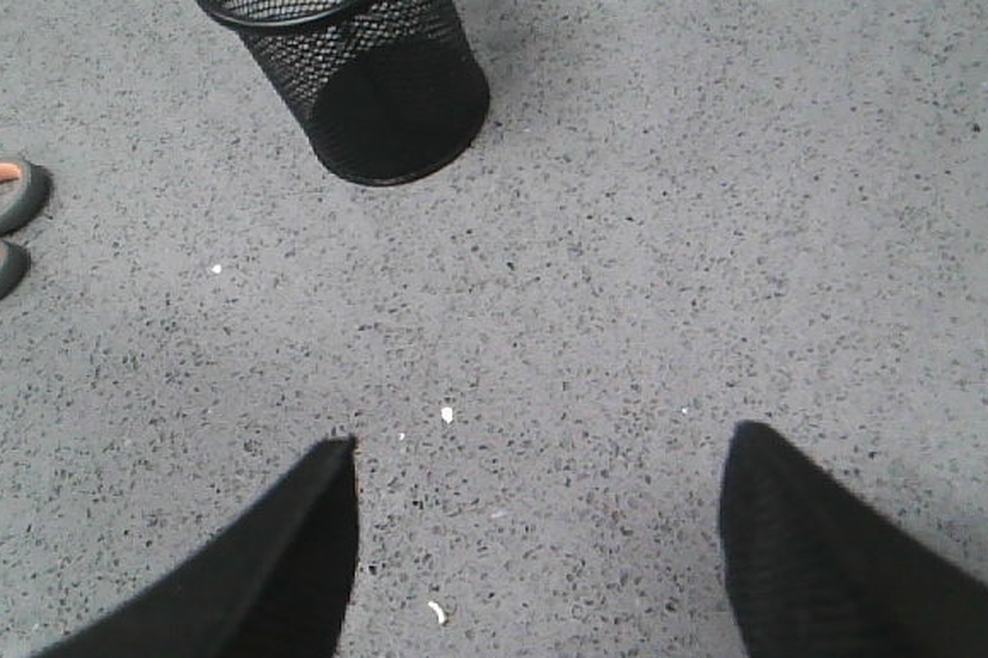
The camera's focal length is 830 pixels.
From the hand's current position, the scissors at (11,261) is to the left.
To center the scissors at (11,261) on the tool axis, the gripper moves 0.223 metres left and 0.053 metres down.
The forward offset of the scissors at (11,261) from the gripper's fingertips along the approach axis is 0.240 metres.
